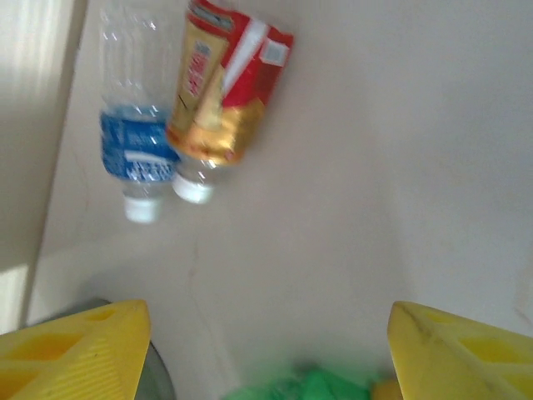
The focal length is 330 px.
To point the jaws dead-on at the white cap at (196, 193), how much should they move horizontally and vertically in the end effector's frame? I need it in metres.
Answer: left 0.052 / down 0.031
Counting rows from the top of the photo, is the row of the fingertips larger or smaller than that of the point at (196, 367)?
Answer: smaller
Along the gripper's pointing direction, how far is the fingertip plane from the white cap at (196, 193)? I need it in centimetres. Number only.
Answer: 14.6
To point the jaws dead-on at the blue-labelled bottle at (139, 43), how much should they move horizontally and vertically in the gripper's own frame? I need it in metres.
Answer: left 0.114 / up 0.067
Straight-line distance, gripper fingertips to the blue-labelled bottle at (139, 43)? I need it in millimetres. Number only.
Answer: 279
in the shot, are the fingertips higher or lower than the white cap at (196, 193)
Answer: lower
